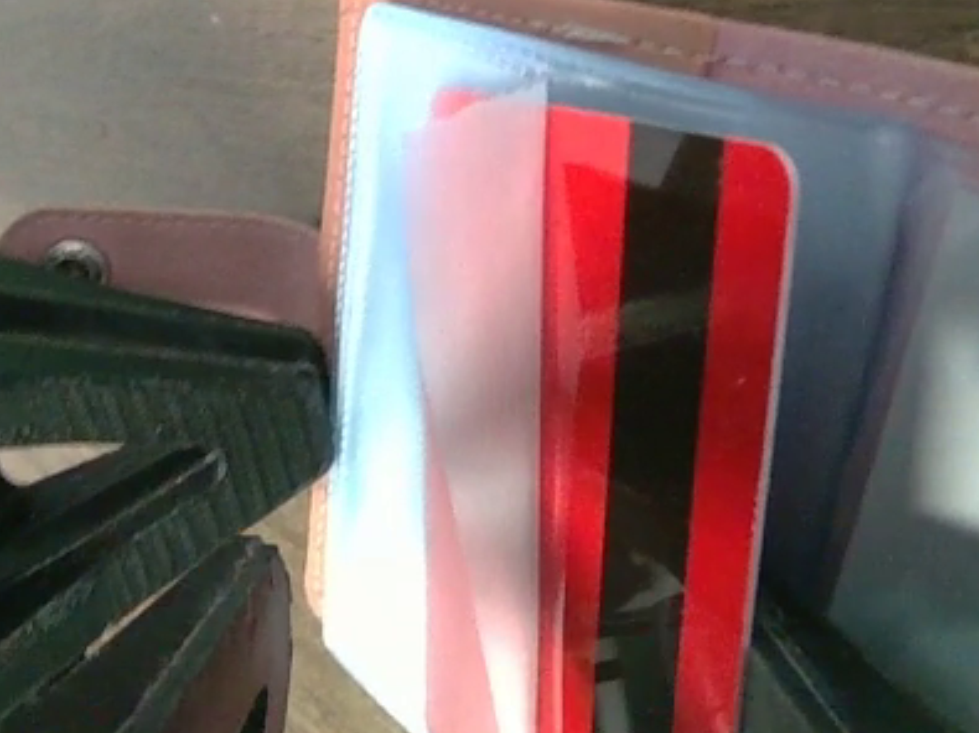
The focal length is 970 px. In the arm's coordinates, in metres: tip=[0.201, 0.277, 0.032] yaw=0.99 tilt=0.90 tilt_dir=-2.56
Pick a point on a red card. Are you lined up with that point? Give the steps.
Red card: at (662, 399)
Going straight down, the gripper lands at: (511, 589)
Error right in the picture ~ 0.018 m
Error up in the picture ~ 0.023 m
Picture right, in the arm's axes = (cos(yaw), sin(yaw)) = (cos(0.99), sin(0.99)) = (0.549, 0.836)
Picture up, in the arm's axes = (-sin(yaw), cos(yaw)) = (-0.836, 0.549)
Move = error right * picture right + error up * picture up = 0.018 * (0.549, 0.836) + 0.023 * (-0.836, 0.549) = (-0.009, 0.028) m
New position = tip + move = (0.201, 0.277) + (-0.009, 0.028) = (0.192, 0.305) m
Distance to move = sqrt((-0.009)**2 + 0.028**2) = 0.029 m
Lined up (within 0.02 m)? 0.029 >= 0.02, so no
